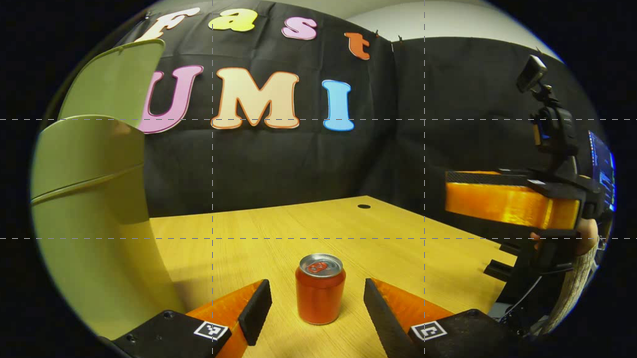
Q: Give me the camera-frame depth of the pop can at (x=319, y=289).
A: Depth: 6.2 inches.
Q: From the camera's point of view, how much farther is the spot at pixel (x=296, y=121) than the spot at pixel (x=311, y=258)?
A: Something like 21.1 inches.
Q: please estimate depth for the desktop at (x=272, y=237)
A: 17.5 inches from the camera.
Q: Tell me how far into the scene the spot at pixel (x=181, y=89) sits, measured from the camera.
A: It's roughly 19.1 inches from the lens.
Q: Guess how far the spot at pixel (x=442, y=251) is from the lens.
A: Depth: 14.3 inches.
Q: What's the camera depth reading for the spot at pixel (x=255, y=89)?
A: 24.9 inches or so.
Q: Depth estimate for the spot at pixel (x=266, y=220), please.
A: Looks like 22.3 inches.
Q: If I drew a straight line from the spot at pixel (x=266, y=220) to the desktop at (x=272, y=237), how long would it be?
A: Best guess: 5.2 inches.
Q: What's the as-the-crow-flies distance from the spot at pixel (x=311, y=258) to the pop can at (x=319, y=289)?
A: Looks like 1.7 inches.
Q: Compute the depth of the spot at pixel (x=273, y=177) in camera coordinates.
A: 27.9 inches.
